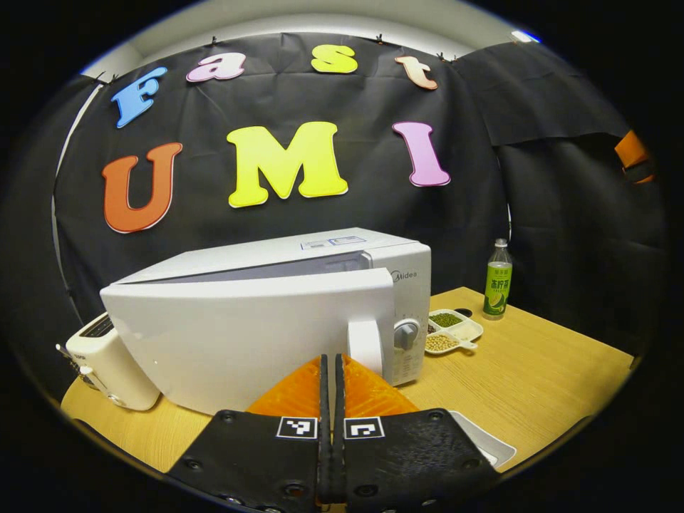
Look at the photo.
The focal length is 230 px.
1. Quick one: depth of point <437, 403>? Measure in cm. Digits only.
23.6
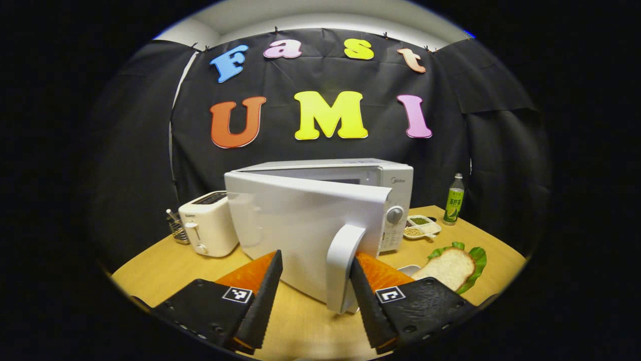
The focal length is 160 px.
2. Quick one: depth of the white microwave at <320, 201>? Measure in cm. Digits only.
14.5
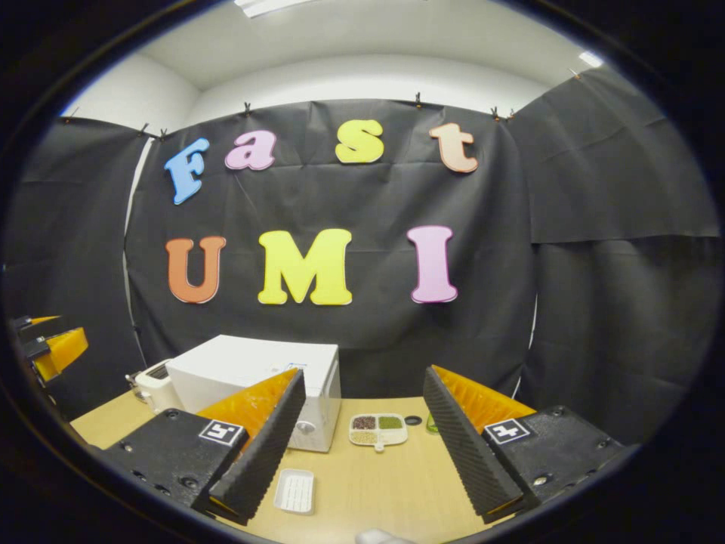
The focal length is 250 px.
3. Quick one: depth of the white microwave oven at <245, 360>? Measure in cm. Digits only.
55.1
